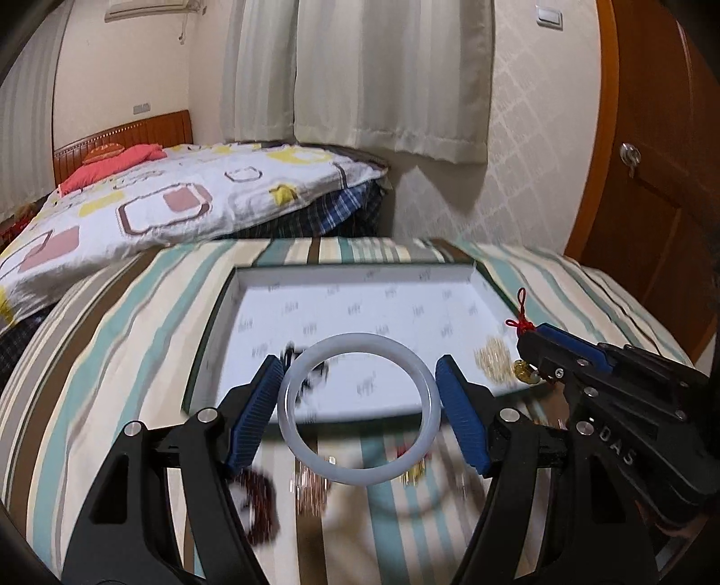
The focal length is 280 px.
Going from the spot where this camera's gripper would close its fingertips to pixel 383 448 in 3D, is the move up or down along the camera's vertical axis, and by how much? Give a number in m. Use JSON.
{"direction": "down", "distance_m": 0.086}

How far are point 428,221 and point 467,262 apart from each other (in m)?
0.688

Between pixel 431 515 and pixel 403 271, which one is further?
pixel 403 271

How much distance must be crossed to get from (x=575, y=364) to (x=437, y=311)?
0.751 ft

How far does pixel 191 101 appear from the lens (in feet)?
5.788

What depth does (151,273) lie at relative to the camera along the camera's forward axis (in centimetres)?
35.9

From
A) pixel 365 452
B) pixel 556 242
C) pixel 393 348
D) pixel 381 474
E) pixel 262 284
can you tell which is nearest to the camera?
pixel 381 474

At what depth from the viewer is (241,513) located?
0.130 metres

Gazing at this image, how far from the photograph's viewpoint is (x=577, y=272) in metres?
0.464

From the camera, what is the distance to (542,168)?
66.9cm

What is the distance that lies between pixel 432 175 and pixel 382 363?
2.785 ft

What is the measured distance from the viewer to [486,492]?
0.496 feet

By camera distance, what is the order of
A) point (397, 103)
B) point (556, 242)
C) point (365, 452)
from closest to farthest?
1. point (365, 452)
2. point (556, 242)
3. point (397, 103)

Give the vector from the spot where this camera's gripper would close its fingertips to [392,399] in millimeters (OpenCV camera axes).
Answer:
(27, 59, 95)

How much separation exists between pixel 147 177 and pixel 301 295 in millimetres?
1029

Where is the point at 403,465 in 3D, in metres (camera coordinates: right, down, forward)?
(0.017, 0.070, 0.094)

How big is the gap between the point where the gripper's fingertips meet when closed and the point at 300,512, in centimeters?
12.1

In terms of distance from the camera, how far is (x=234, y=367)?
23.8cm

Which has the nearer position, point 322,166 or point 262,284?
point 262,284

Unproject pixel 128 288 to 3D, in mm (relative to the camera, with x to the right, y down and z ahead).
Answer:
(-364, -3, 323)

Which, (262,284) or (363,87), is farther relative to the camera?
(363,87)

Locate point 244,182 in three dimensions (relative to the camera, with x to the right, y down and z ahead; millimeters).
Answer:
(-340, -318, 720)

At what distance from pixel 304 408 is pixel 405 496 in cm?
10.7

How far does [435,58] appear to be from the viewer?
0.604m

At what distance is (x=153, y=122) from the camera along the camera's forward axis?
1.579 metres

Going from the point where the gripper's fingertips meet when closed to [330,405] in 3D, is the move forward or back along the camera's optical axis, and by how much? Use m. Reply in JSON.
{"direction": "forward", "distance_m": 0.086}

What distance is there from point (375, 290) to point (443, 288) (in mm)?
96
